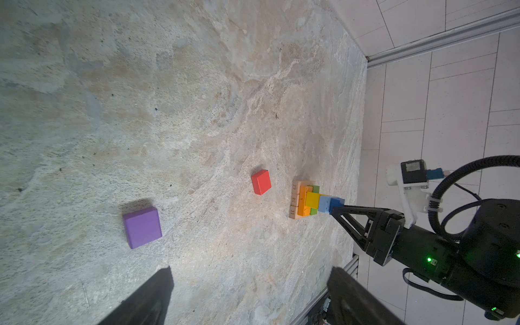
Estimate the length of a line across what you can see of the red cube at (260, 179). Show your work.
Physical span ≈ 3.5 cm
Endpoints: (259, 171), (263, 193)
Span in pixels = √((263 − 259)² + (193 − 171)²) = 22 px
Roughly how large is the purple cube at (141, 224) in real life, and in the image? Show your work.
Physical span ≈ 3.2 cm
Endpoints: (138, 211), (147, 242)
Span in pixels = √((147 − 138)² + (242 − 211)²) = 32 px
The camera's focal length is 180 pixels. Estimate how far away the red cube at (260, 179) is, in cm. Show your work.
Distance = focal length × physical span ÷ span in pixels = 180 × 3.5 ÷ 22 = 28.6 cm
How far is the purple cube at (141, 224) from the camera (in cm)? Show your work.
Distance = focal length × physical span ÷ span in pixels = 180 × 3.2 ÷ 32 = 18.0 cm
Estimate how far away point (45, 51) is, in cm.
14.0
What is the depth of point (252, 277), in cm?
32.3
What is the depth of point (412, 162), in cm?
26.4
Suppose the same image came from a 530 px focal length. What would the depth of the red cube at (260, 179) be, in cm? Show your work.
Distance = focal length × physical span ÷ span in pixels = 530 × 3.5 ÷ 22 = 84.3 cm
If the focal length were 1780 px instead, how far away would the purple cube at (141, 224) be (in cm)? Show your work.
Distance = focal length × physical span ÷ span in pixels = 1780 × 3.2 ÷ 32 = 178.0 cm
